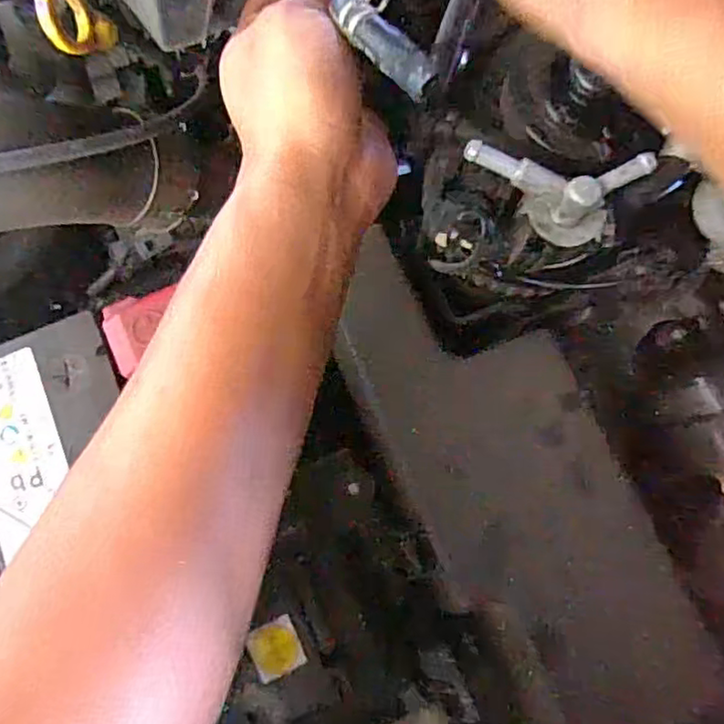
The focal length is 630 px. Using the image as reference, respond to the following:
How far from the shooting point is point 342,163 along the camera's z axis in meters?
0.237

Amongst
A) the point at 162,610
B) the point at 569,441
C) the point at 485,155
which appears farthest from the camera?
the point at 569,441

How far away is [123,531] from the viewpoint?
0.211 meters

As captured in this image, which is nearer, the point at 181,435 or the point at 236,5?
the point at 181,435

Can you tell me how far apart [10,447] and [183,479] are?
13.5cm

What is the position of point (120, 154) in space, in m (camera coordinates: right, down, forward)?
(-0.124, -0.107, 0.310)

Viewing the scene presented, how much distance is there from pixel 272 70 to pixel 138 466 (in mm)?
156

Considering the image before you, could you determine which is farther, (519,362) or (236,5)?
(519,362)

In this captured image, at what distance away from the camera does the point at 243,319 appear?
0.227 meters

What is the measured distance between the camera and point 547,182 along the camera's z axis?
26.3 centimetres

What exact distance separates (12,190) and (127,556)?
0.602 feet

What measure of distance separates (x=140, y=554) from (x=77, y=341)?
5.66 inches

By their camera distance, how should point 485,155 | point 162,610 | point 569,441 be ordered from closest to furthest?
point 162,610
point 485,155
point 569,441

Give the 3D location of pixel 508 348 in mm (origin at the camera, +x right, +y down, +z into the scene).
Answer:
(77, -8, 336)

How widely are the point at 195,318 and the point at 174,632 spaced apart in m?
0.110

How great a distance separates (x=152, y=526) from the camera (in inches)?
8.46

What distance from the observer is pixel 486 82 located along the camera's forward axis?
286mm

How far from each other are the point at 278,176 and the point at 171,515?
5.01 inches

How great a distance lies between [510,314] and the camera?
0.337 m

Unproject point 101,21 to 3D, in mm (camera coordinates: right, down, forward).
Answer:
(-129, -169, 295)

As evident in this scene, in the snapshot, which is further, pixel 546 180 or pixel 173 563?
pixel 546 180

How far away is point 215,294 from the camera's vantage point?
0.729ft

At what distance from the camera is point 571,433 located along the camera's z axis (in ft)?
1.086
